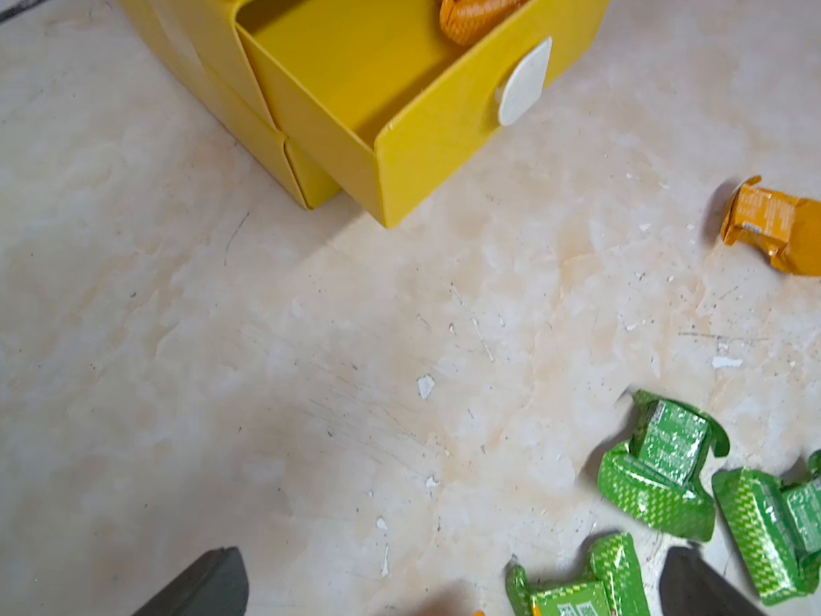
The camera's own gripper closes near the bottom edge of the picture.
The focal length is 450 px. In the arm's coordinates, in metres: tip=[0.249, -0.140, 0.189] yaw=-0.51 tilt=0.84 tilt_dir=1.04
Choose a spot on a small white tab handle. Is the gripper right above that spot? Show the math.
Small white tab handle: at (520, 92)
Spot straight below the gripper: (433, 533)
Offset right in the image: about 0.041 m
Offset up in the image: about 0.195 m
Image right, in the arm's axes = (cos(yaw), sin(yaw)) = (cos(-0.51), sin(-0.51)) = (0.873, -0.488)
Image up, in the arm's axes = (-sin(yaw), cos(yaw)) = (0.488, 0.873)
Move = offset right * image right + offset up * image up = 0.041 * (0.873, -0.488) + 0.195 * (0.488, 0.873) = (0.131, 0.150) m
Goal = tip + move = (0.249, -0.140) + (0.131, 0.150) = (0.380, 0.010) m
Length of the move = sqrt(0.131^2 + 0.150^2) = 0.199 m
Lined up (within 0.02 m)? 0.199 >= 0.02, so no
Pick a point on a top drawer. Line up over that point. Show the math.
Top drawer: at (376, 92)
Spot straight below the gripper: (433, 533)
Offset right in the image: about -0.035 m
Offset up in the image: about 0.218 m
Image right, in the arm's axes = (cos(yaw), sin(yaw)) = (cos(-0.51), sin(-0.51)) = (0.873, -0.488)
Image up, in the arm's axes = (-sin(yaw), cos(yaw)) = (0.488, 0.873)
Move = offset right * image right + offset up * image up = -0.035 * (0.873, -0.488) + 0.218 * (0.488, 0.873) = (0.076, 0.207) m
Goal = tip + move = (0.249, -0.140) + (0.076, 0.207) = (0.325, 0.067) m
Length of the move = sqrt(0.076^2 + 0.207^2) = 0.221 m
Lined up to begin with (within 0.02 m)? 0.221 >= 0.02, so no
